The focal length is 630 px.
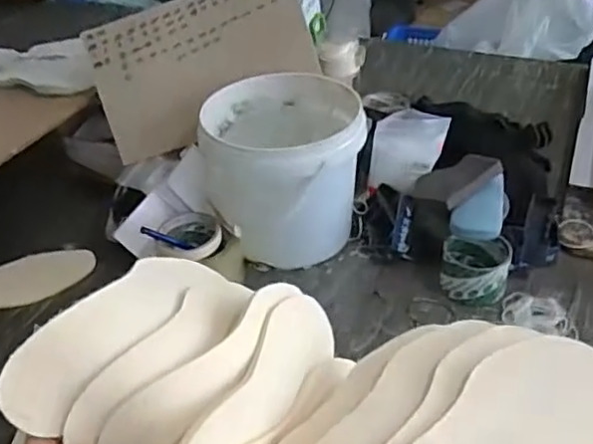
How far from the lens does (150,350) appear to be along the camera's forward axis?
1.426ft

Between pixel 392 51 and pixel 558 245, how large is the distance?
0.633 m

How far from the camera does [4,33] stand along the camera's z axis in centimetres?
167.3

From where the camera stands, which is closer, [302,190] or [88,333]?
[88,333]

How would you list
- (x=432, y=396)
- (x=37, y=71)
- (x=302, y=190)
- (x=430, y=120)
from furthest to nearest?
(x=37, y=71)
(x=430, y=120)
(x=302, y=190)
(x=432, y=396)

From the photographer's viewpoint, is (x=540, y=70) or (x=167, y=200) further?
(x=540, y=70)

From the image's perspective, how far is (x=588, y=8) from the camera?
1556mm

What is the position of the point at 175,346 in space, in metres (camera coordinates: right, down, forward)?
(-0.087, 0.090, 0.450)

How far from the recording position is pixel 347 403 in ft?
1.493

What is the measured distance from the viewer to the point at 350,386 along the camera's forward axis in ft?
1.573

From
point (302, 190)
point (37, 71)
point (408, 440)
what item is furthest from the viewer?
point (37, 71)

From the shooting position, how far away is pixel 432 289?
0.806m

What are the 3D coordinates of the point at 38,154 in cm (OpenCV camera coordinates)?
(-40.9, -10.7, 98.0)

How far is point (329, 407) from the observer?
453 mm

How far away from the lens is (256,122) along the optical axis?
88.6 centimetres

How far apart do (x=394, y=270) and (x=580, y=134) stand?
1.349 feet

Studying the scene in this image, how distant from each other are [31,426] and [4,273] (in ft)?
1.760

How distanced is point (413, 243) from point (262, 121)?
0.270m

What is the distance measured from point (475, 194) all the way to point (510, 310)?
14.6cm

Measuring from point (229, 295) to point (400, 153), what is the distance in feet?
1.210

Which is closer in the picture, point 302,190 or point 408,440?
point 408,440

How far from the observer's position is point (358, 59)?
917 millimetres

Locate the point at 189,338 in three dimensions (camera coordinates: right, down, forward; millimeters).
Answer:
(-79, 87, 464)
